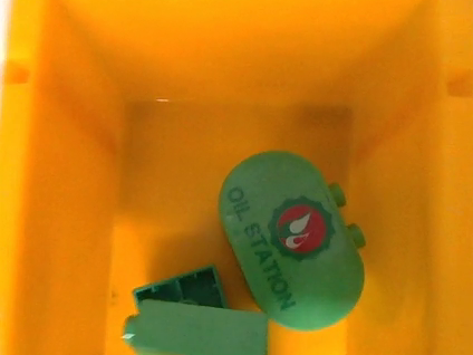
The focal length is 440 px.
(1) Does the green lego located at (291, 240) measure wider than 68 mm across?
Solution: nope
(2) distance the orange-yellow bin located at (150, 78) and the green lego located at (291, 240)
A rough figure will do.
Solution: 82 mm
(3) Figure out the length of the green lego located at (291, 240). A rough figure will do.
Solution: 62 mm
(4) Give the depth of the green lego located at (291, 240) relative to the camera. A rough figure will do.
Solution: 146 mm
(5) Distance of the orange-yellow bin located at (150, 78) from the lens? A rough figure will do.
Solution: 166 mm
